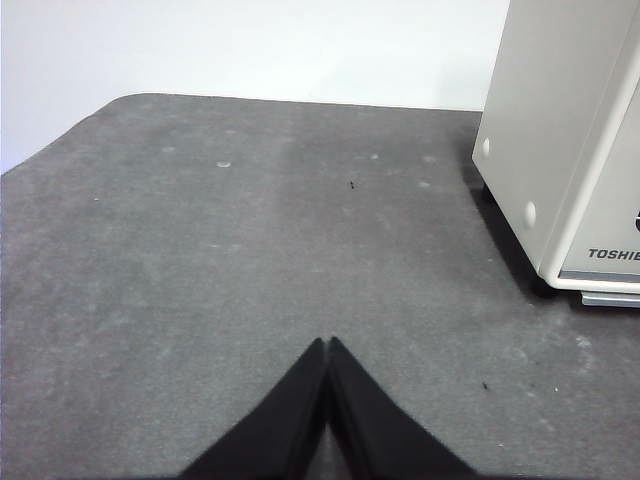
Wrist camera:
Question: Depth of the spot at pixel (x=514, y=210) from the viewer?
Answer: 0.352 metres

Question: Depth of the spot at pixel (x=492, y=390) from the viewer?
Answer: 0.261 metres

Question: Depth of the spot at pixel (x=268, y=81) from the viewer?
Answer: 0.688 metres

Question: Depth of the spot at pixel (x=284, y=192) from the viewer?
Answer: 0.455 metres

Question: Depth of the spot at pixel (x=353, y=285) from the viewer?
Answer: 0.335 metres

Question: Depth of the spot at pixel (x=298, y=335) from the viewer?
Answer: 0.290 metres

